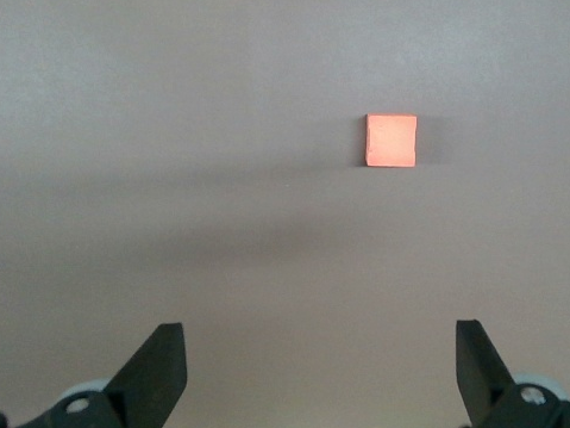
Operator: For alignment with the orange block, what lateral step should the arm take? Answer in a sentence.
Robot: The side-to-side move that centers the gripper on the orange block is 6 centimetres to the right.
Operator: how far ahead along the gripper direction is the orange block
Answer in a sentence.
Robot: To be level with the orange block, the gripper must still advance 43 centimetres.
Operator: I'd like to know the vertical offset, gripper frame, from my fingers' line to the orange block. Answer in a sentence.
Robot: The up/down offset of the orange block from the tool axis, in the gripper's own frame, is 3 centimetres up.
